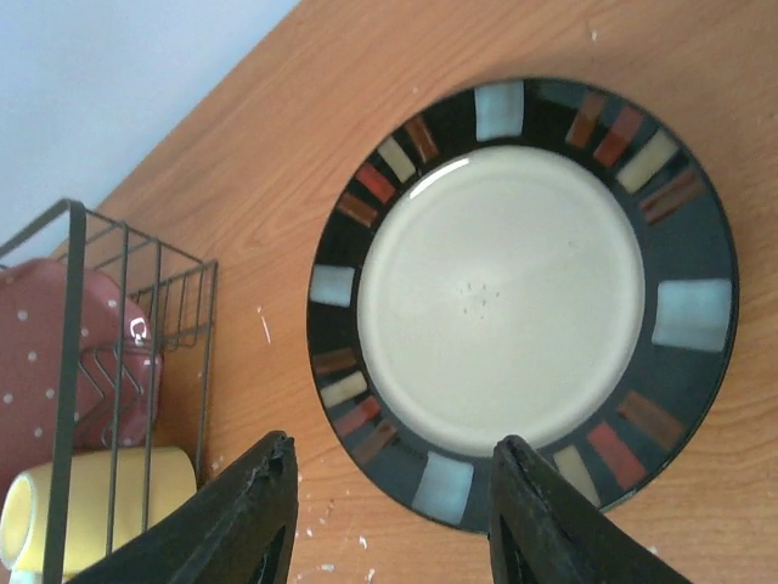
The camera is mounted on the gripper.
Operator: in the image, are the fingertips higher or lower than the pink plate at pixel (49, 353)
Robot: lower
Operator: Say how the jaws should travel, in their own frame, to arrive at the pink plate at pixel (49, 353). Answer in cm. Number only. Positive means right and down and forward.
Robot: (-26.7, +13.9, +22.6)
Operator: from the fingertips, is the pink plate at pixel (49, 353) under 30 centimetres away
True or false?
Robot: false
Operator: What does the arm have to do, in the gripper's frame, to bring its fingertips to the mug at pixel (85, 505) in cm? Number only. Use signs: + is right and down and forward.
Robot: (-19.9, +19.1, +13.2)
